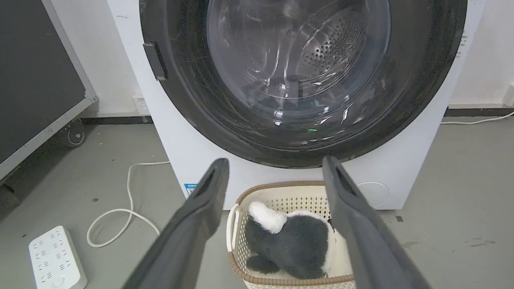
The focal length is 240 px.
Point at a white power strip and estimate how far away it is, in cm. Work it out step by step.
Pixel: (60, 278)
Endpoints: (34, 277), (79, 260)
Size in pixels = sqrt((79 - 34)**2 + (277 - 260)**2) = 48 px
Actual size ~ 11.0 cm
Distance from the camera = focal length * actual size / size in pixels = 240 * 11.0 / 48 = 55.0 cm
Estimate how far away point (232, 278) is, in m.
0.558
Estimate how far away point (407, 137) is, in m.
0.503
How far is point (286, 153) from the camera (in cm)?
48.6
